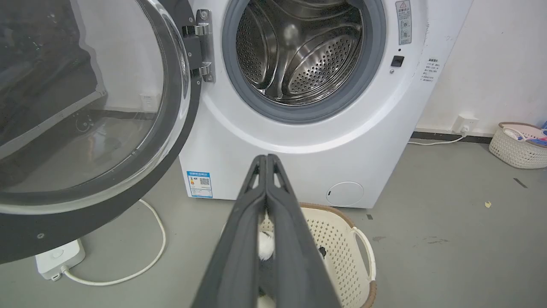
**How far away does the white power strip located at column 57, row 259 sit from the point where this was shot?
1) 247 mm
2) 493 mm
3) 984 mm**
2) 493 mm

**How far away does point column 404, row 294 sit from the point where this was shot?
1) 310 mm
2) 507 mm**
2) 507 mm

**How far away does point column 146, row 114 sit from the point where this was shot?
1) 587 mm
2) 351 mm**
2) 351 mm

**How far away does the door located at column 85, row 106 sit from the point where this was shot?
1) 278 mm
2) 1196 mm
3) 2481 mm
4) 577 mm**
1) 278 mm

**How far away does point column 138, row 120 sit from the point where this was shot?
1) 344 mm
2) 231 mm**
1) 344 mm

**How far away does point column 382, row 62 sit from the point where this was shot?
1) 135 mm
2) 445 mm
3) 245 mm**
2) 445 mm

